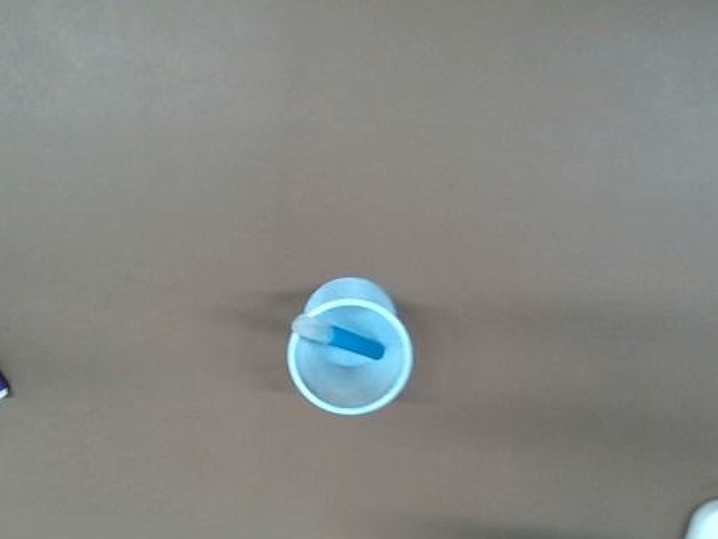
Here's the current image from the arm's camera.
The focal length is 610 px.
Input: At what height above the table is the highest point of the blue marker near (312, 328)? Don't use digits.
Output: ten centimetres
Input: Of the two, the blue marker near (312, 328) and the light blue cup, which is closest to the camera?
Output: the blue marker
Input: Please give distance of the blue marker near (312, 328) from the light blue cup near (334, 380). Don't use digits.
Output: eight centimetres
